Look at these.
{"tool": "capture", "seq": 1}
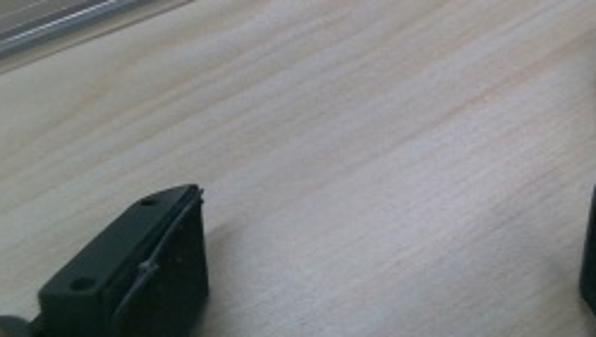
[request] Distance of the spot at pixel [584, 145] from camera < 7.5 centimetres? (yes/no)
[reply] no
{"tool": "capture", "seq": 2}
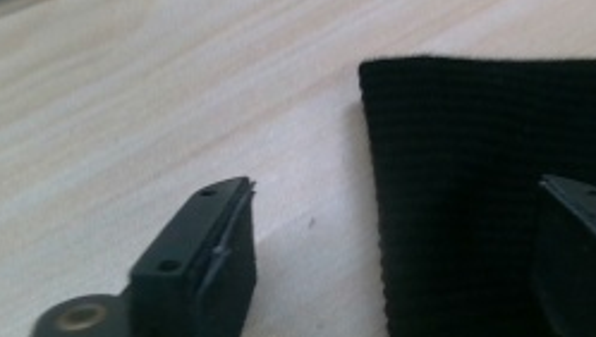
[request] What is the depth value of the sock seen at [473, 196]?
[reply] 11.3 centimetres
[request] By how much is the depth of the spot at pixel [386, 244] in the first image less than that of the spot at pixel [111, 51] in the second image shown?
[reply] 3.6 centimetres
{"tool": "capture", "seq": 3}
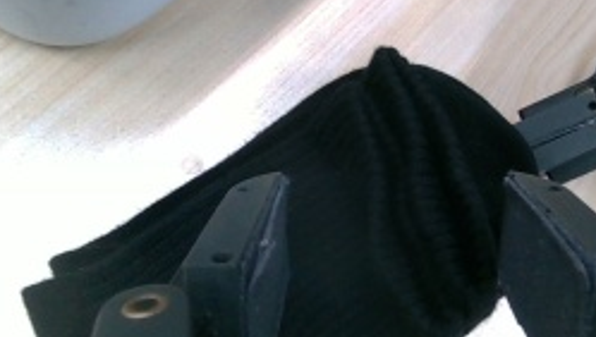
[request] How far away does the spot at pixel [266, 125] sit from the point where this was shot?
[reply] 16.5 centimetres
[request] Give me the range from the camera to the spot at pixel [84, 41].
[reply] 15.1 centimetres
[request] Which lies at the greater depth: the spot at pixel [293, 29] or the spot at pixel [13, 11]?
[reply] the spot at pixel [293, 29]
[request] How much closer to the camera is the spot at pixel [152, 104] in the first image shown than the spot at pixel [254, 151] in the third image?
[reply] 3.1 centimetres
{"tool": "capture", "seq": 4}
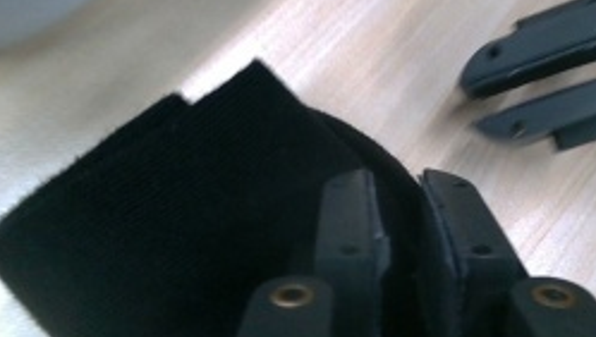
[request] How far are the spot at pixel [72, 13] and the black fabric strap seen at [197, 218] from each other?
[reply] 7.0 centimetres
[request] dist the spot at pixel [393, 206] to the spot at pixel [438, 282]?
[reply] 2.5 centimetres
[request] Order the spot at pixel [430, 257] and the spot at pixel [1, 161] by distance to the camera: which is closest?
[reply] the spot at pixel [430, 257]
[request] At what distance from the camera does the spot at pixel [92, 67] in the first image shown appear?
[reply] 13.0 centimetres
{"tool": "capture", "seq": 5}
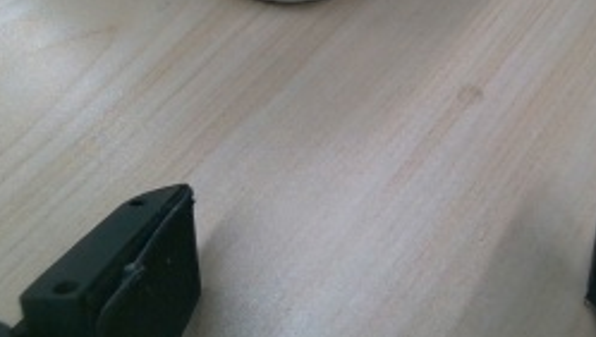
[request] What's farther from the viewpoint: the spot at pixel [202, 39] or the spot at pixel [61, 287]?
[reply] the spot at pixel [202, 39]
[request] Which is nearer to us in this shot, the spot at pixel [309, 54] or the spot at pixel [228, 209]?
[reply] the spot at pixel [228, 209]
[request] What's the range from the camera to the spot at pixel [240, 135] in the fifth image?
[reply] 12.2 centimetres
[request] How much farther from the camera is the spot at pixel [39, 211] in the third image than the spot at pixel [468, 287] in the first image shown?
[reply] 4.1 centimetres
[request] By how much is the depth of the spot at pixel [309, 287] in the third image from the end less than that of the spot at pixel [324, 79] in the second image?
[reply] 2.7 centimetres
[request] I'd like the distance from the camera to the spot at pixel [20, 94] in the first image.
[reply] 12.7 centimetres
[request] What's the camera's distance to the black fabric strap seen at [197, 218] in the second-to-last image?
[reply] 9.1 centimetres
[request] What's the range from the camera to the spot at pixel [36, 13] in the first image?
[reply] 13.8 centimetres
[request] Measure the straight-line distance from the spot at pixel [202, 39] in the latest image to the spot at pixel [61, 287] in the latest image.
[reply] 8.8 centimetres
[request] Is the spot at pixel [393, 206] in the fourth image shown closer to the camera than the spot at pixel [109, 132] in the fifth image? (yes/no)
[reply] yes
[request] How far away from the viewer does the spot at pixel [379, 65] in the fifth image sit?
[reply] 13.0 centimetres
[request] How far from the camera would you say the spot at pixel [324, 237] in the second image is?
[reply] 12.7 centimetres
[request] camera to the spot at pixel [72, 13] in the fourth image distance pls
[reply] 13.0 centimetres
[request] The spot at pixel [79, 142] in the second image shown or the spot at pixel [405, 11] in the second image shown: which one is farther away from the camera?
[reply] the spot at pixel [405, 11] in the second image shown
